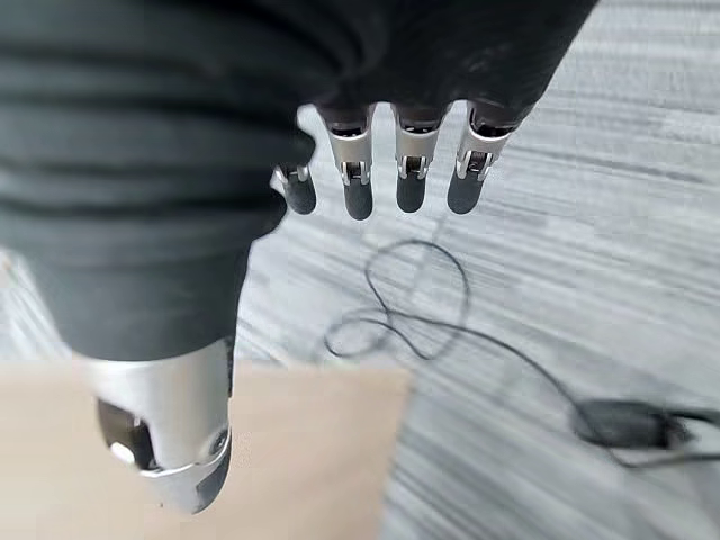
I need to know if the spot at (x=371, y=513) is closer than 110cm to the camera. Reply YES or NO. YES
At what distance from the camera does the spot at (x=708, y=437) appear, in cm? Somewhere near 47.2cm.
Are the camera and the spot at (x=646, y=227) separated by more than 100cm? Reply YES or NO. NO
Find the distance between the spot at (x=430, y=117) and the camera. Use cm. Estimated at 11.3cm.
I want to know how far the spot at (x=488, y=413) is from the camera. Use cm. 61.1cm.
